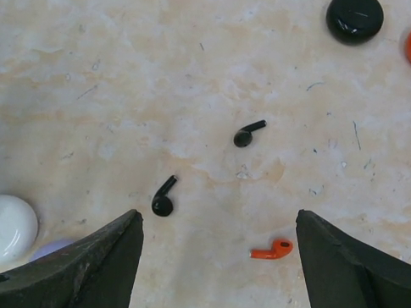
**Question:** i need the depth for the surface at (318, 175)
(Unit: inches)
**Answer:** I'd estimate 10.3in.

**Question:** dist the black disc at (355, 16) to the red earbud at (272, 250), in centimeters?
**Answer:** Close to 20.9cm.

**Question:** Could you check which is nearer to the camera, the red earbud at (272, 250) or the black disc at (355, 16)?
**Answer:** That would be the red earbud.

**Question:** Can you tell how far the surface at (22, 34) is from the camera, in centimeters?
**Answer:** I'd say 30.1cm.

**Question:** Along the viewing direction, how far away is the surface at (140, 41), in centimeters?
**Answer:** It's about 29.7cm away.

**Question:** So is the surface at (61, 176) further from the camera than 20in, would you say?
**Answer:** No

